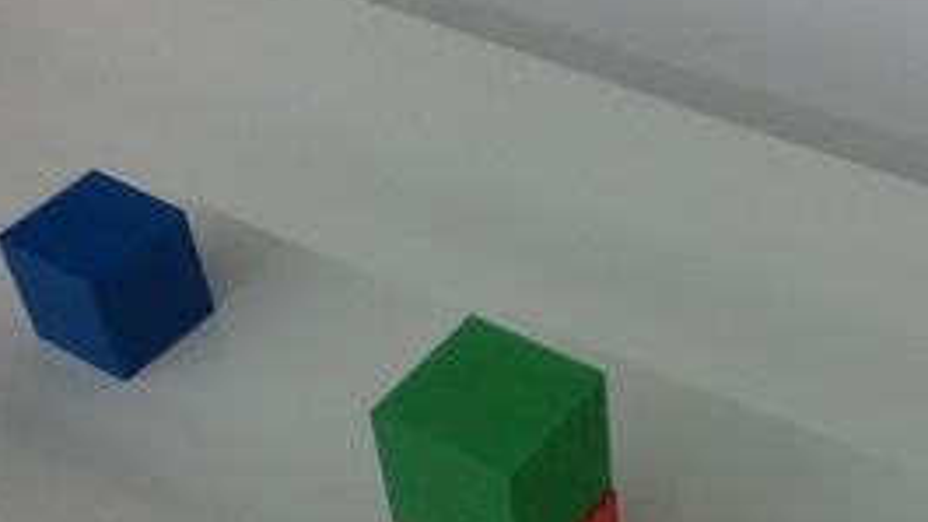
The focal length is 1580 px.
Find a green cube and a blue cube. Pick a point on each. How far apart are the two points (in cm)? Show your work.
Green cube: at (495, 418), depth ≈ 44.7 cm
Blue cube: at (103, 264), depth ≈ 58.7 cm
Offset in the image plane ≈ 16.5 cm
Depth offset = 58.7 - 44.7 = 14.0 cm
Distance = sqrt(offset in the image plane^2 + depth offset^2) = sqrt(16.5^2 + 14.0^2) = 21.6 cm
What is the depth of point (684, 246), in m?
0.656
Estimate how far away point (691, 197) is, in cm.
67.8
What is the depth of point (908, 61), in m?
0.719
